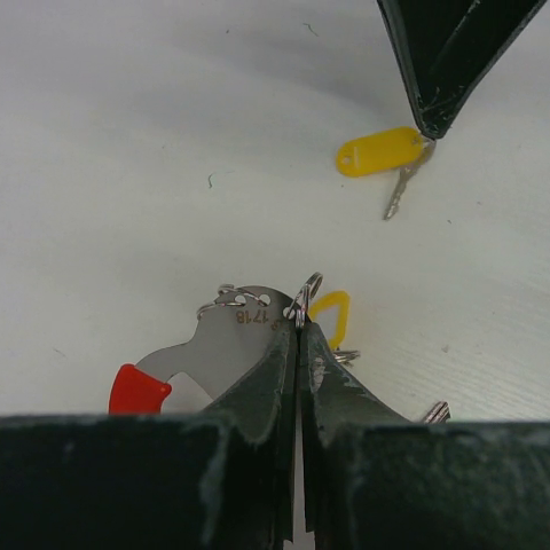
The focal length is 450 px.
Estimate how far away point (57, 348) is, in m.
0.225
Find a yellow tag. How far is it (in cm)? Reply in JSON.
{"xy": [389, 149], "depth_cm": 25.0}
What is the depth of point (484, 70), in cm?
19.5
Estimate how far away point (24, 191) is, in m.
0.265
